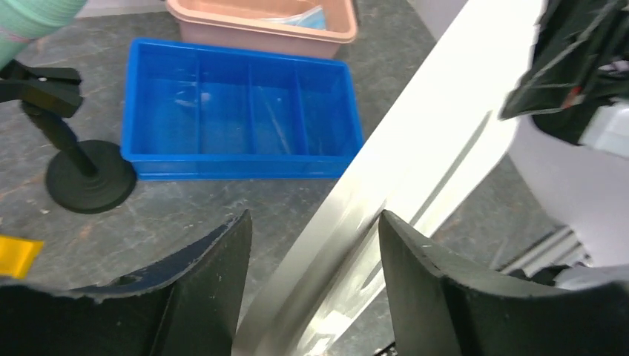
If the black clamp stand near (90, 176) were slid straight up to the top edge of the photo, would it still be in the right half?
=> no
If I push the mint-green tube near (31, 18) from its right side, will it move away from the centre or toward the centre of the photo?
=> away from the centre
Would the mint-green tube near (31, 18) appear on the left or right if this photo were shown mirrored?
=> right
